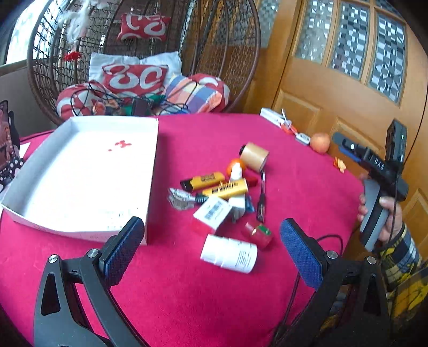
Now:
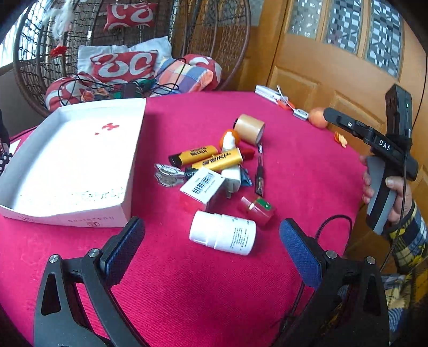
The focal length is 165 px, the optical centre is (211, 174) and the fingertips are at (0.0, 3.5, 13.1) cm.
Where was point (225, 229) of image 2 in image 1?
[231, 251]
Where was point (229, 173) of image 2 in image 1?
[235, 201]
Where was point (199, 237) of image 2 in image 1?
[209, 257]
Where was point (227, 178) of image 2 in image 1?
[234, 206]
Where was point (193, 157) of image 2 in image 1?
[203, 183]
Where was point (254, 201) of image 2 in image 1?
[256, 227]
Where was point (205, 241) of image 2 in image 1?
[214, 260]
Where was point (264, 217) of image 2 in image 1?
[264, 241]
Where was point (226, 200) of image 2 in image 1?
[232, 225]
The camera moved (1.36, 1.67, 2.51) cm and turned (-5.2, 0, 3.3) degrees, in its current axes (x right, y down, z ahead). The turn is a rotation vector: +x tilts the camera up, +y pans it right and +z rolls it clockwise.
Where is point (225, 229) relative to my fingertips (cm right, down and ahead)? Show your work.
Match in image 1: (231, 251)
Lens distortion: too large to triangulate
Depth: about 14.3 cm
Right of the camera: about 1.3 cm
Down from the camera: about 5.1 cm
Offset = (right, down, depth) - fingertips = (1.3, 5.1, 14.3) - (0.0, 3.5, 13.1) = (1.3, 1.6, 1.2) cm
Between the fingers? no
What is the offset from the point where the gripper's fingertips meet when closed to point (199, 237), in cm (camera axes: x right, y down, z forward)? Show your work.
Match in image 1: (209, 257)
Lens distortion: too large to triangulate
Depth: about 14.4 cm
Right of the camera: about -1.1 cm
Down from the camera: about 5.9 cm
Offset = (right, down, depth) - fingertips = (-1.1, 5.9, 14.4) - (0.0, 3.5, 13.1) = (-1.1, 2.4, 1.3) cm
Between the fingers? no
